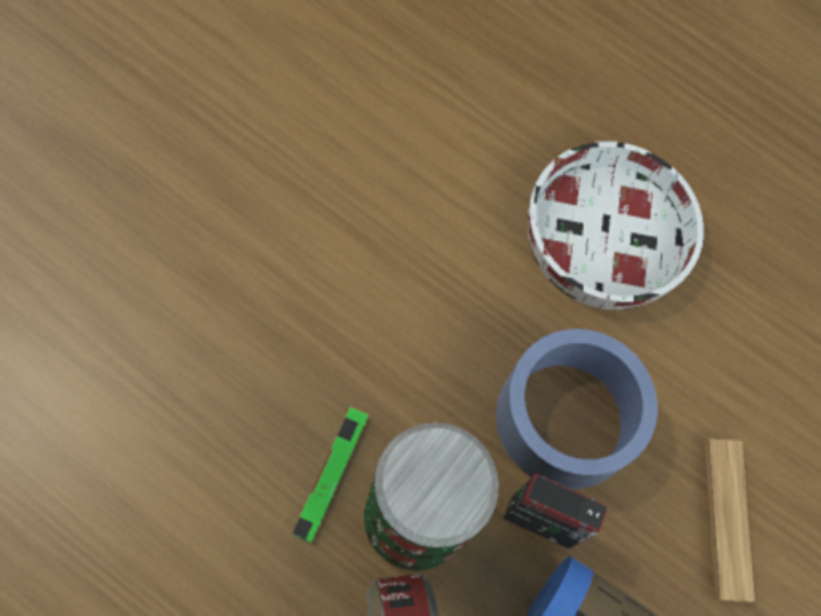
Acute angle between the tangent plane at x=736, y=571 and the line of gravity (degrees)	90
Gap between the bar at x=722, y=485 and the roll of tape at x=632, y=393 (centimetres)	4.9
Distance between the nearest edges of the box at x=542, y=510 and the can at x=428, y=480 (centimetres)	2.4
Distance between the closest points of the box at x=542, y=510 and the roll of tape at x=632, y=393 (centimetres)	1.6
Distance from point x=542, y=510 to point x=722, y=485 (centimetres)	14.7
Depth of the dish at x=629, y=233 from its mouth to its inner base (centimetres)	2.2
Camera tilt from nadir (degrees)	22
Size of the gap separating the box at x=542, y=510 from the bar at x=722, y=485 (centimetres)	8.9
